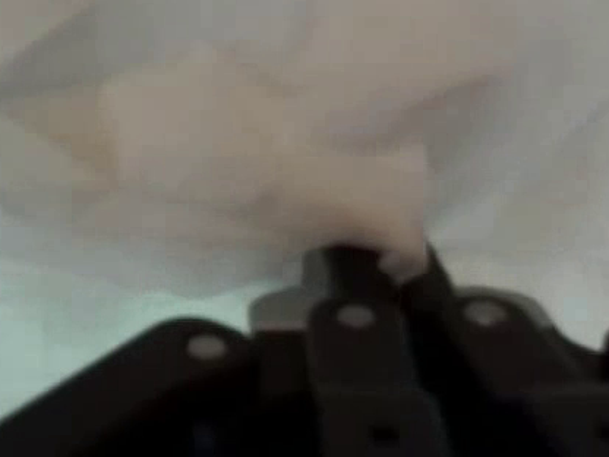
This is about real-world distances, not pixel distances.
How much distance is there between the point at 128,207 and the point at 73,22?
0.028 m

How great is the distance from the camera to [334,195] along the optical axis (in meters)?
0.155

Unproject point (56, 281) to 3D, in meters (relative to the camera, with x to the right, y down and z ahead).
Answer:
(-0.046, 0.010, 0.195)

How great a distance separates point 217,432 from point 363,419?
2.4cm

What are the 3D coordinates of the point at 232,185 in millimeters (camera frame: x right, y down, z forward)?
(-11, -6, 154)

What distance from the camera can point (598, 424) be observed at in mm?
103

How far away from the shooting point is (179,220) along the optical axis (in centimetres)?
15.6

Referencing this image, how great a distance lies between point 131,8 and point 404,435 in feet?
0.264

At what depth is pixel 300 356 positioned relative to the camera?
5.05 inches

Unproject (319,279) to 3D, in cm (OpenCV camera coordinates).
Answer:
(0.2, 0.7, 14.9)

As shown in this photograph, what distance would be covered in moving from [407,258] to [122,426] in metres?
0.058

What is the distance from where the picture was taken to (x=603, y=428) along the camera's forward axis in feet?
0.334

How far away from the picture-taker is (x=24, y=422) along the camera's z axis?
0.109m

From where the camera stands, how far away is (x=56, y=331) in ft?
0.649

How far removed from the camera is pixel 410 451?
98 mm

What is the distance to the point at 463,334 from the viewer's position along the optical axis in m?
0.128
